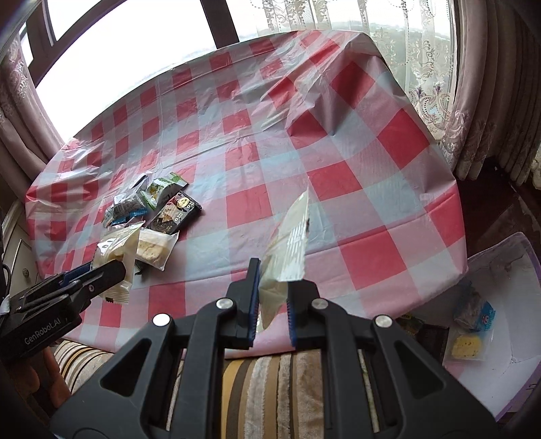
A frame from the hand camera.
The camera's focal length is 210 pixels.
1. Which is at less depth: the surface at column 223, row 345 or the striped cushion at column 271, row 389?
the surface at column 223, row 345
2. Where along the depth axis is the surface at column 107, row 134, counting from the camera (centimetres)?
approximately 45.8 centimetres
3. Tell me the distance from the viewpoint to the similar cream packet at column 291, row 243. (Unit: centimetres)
approximately 9.0 centimetres
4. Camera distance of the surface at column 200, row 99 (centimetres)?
approximately 42.5 centimetres
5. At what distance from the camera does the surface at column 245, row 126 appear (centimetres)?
approximately 37.2 centimetres
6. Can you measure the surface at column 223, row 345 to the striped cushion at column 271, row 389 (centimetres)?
approximately 8.3 centimetres
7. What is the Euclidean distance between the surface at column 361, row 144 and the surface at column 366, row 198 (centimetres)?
approximately 8.3 centimetres
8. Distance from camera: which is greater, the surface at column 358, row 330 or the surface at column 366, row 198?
the surface at column 366, row 198
